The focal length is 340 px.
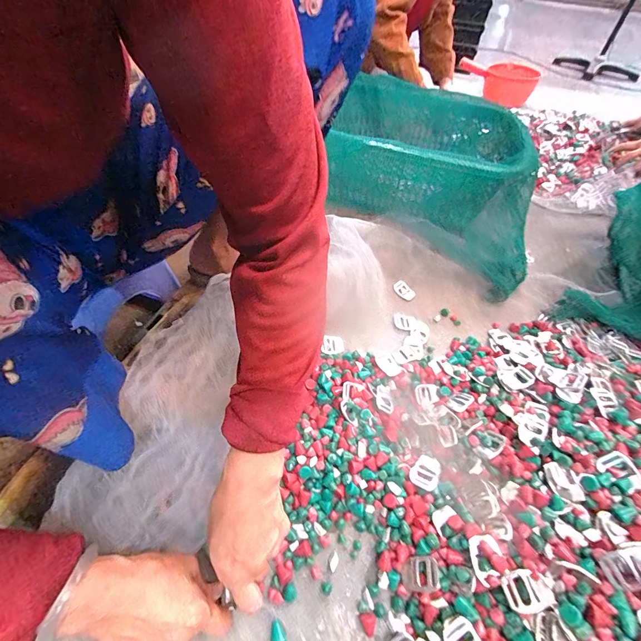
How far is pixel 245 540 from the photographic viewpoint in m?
0.294

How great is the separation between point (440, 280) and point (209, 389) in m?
0.480

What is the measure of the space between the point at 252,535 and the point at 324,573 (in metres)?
0.111

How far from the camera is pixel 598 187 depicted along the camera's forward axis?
83.5 centimetres

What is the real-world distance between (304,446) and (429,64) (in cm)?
128.6

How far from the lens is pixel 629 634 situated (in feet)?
0.882

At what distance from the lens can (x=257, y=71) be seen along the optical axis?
161mm

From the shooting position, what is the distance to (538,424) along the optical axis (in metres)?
0.411

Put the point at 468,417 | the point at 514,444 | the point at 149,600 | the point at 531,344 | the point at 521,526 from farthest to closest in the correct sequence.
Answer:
1. the point at 531,344
2. the point at 468,417
3. the point at 514,444
4. the point at 521,526
5. the point at 149,600

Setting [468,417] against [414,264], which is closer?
[468,417]

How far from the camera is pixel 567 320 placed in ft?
1.923

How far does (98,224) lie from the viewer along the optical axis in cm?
35.9

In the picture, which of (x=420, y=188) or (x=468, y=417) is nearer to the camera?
(x=468, y=417)

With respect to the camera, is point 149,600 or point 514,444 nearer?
point 149,600

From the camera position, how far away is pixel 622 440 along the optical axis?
0.373 metres

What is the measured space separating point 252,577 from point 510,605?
232 mm

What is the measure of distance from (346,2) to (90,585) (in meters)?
0.493

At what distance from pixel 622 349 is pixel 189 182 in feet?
2.222

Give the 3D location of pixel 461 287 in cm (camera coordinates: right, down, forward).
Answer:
(26.4, -6.2, 62.7)

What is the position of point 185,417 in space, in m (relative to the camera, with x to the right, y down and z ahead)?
(-0.122, 0.088, 0.303)

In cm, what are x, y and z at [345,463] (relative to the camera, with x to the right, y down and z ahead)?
(3.0, 17.3, 40.5)

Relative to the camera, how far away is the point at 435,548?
349 mm

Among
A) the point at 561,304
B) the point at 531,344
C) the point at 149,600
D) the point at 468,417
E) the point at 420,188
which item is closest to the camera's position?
the point at 149,600
